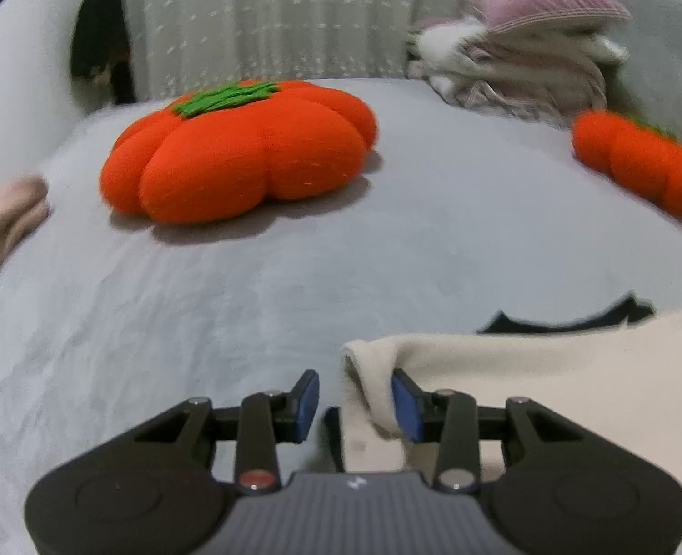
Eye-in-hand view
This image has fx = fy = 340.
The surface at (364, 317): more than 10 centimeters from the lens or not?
Yes.
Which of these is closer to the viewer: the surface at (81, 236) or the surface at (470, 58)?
surface at (81, 236)
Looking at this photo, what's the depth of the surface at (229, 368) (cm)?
21
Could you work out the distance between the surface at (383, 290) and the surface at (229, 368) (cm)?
13
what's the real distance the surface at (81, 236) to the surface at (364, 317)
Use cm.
38
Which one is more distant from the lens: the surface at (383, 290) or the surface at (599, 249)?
surface at (599, 249)
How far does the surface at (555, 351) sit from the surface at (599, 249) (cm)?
23
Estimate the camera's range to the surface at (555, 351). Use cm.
17
